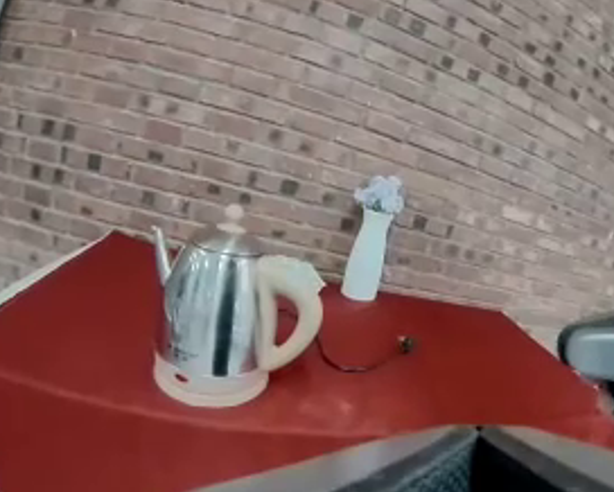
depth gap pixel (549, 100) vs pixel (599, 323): 71.9 centimetres
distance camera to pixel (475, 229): 97.0 centimetres
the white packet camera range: Not in the image
